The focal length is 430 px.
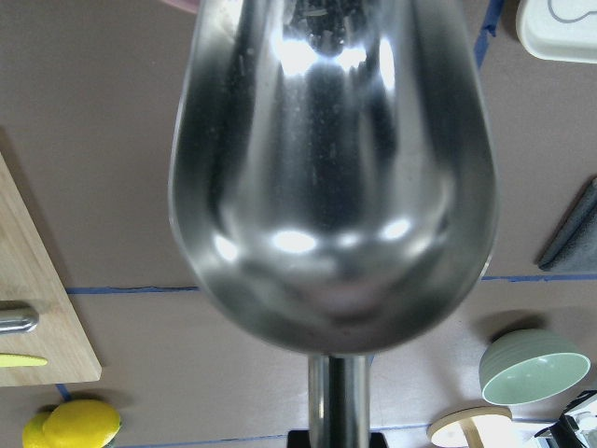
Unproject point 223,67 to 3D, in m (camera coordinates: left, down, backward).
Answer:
(0.017, -0.035, -0.096)

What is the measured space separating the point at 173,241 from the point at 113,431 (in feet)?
1.070

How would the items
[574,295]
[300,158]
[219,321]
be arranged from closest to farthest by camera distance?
[300,158] → [219,321] → [574,295]

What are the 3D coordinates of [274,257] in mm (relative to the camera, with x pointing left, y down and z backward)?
(5, 8, -95)

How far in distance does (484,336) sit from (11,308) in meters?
0.543

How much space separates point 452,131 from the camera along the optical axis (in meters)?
0.101

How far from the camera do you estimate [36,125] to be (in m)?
0.301

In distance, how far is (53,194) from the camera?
342 millimetres

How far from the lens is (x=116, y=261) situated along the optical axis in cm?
40.1

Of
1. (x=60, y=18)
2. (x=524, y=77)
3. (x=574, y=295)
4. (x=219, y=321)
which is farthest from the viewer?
(x=574, y=295)

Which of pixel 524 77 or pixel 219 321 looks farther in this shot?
pixel 219 321

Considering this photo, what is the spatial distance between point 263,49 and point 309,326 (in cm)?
6.2

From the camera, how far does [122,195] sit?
0.350 metres

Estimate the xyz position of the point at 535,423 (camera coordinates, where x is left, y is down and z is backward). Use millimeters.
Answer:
(-443, 376, -805)

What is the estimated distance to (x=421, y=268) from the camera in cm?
9.9

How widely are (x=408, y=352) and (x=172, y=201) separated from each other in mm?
526

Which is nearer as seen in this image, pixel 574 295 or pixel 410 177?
pixel 410 177

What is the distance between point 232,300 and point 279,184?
31 mm

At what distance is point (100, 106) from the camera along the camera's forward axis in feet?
0.973

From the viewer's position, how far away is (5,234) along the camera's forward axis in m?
0.345

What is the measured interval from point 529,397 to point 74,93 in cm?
64.2

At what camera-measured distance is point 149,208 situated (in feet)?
1.188

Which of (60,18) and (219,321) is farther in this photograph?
(219,321)
